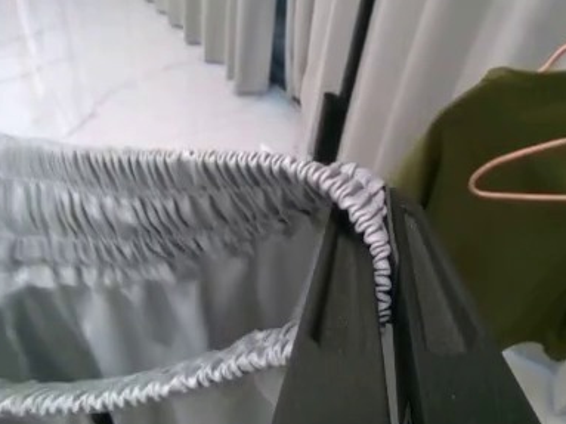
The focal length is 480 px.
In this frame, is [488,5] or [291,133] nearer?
[488,5]

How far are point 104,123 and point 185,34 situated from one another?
784 mm

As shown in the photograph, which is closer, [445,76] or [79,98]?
[445,76]

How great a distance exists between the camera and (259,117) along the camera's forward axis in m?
2.05

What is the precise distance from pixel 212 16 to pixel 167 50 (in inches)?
11.02

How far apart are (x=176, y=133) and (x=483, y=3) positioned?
3.932 feet

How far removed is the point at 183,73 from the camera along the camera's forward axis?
2.23 metres

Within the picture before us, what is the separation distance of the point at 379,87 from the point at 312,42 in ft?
1.33

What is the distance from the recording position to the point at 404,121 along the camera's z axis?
143.5cm

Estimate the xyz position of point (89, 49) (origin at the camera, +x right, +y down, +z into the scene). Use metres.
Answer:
(-0.871, -0.739, 2.262)

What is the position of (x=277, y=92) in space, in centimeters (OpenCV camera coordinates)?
(-2.2, -54.8, 220.1)

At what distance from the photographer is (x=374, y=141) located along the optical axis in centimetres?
160.2

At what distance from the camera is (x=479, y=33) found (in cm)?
116.6

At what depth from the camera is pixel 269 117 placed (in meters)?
2.06

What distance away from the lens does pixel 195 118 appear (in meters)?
1.99

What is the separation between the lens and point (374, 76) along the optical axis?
4.917 ft

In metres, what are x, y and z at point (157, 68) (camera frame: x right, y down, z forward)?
(-0.559, -0.646, 2.220)

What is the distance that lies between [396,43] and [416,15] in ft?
0.34

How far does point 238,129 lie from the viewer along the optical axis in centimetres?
196.8

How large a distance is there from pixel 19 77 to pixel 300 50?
1.14m
